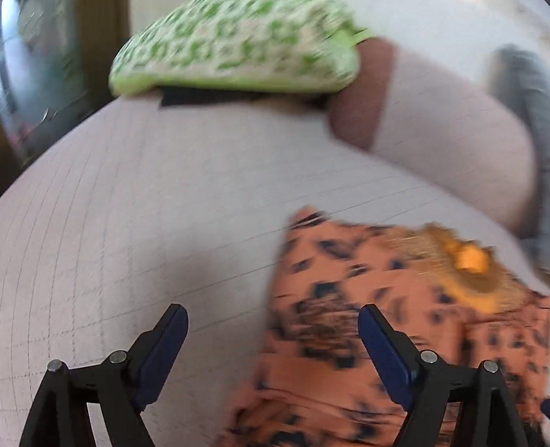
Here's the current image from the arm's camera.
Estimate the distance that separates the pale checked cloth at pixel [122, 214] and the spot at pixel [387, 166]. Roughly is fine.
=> My estimate is 45 centimetres.
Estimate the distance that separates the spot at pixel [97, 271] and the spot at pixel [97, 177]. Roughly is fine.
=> My estimate is 19 centimetres.
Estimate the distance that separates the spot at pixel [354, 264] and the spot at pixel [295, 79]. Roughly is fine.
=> My estimate is 29 centimetres.
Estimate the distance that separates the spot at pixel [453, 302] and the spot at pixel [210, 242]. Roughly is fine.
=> My estimate is 28 centimetres.
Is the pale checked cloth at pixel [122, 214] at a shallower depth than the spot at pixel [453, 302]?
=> No.
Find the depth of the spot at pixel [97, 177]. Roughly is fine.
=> That's 31 centimetres.
